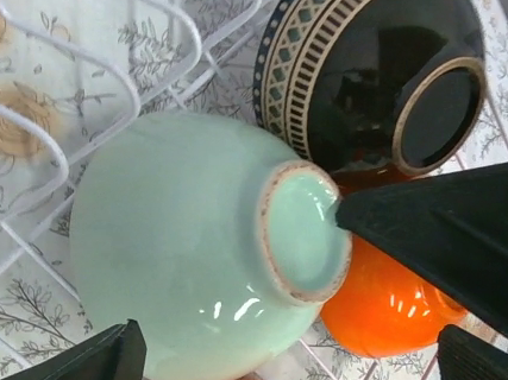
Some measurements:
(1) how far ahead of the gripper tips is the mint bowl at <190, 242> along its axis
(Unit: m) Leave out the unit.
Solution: 0.033
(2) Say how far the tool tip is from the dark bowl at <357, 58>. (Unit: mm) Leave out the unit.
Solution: 108
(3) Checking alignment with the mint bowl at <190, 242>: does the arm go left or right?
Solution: left
